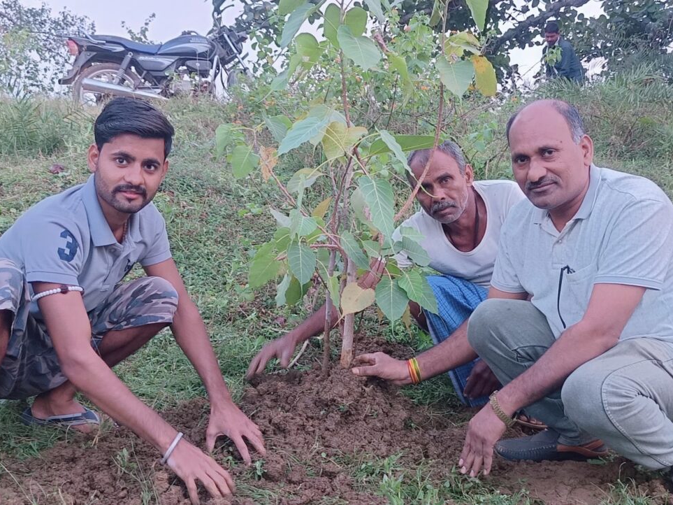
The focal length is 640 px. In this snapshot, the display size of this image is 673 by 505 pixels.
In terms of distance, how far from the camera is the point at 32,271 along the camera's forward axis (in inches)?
71.4

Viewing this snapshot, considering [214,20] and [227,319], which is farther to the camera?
[214,20]

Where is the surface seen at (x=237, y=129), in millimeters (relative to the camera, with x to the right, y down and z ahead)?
(-325, -401, 2080)

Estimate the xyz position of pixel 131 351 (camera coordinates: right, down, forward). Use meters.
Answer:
(-0.75, 0.36, 2.33)

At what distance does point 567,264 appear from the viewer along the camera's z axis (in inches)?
78.2

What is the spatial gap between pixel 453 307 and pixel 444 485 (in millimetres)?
864

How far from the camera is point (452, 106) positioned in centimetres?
466

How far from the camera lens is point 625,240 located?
180 centimetres

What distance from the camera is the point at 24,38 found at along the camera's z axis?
6480 millimetres

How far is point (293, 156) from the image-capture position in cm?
486

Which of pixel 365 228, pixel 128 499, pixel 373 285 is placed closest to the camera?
pixel 128 499

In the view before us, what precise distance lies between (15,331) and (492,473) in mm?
1556

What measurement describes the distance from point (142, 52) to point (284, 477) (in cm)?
676

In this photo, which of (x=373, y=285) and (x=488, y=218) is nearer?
(x=373, y=285)

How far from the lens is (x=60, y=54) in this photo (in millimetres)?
8419

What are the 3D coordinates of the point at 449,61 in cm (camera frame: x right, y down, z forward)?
(33, -55, 185)

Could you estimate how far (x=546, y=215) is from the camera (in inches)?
82.5

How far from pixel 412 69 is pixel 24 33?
5.17 meters

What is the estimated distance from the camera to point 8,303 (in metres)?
1.83

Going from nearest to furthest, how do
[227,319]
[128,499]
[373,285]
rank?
[128,499] < [373,285] < [227,319]

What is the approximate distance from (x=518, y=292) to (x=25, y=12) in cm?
1003

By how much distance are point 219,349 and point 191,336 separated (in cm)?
64

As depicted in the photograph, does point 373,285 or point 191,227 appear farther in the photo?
point 191,227
